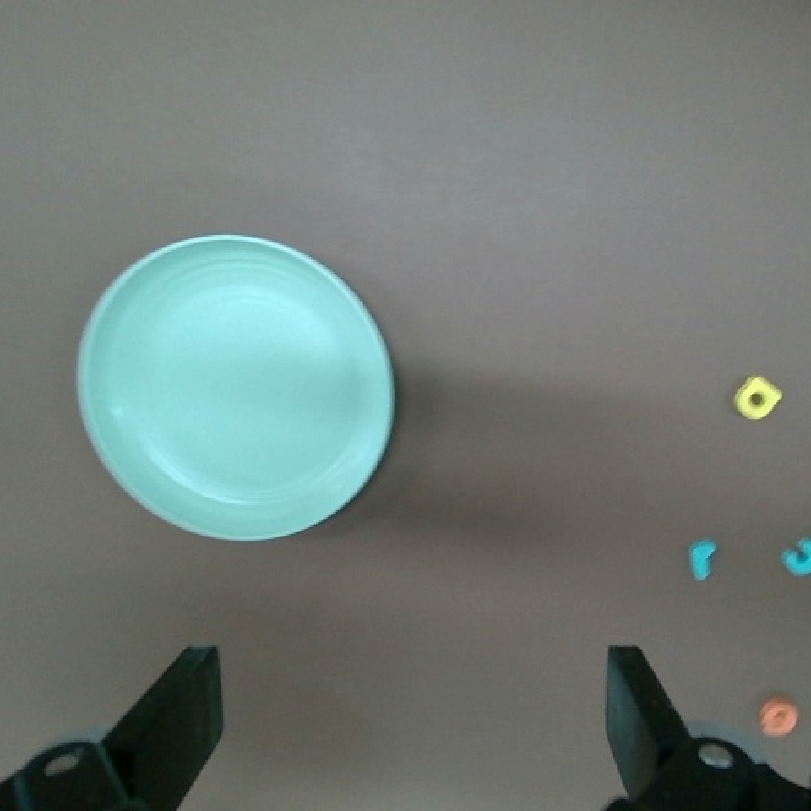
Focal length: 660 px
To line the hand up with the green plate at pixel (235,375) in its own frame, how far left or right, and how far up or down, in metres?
0.136 metres left / 0.063 metres up
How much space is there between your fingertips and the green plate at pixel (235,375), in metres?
0.312 metres
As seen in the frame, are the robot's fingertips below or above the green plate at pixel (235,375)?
below
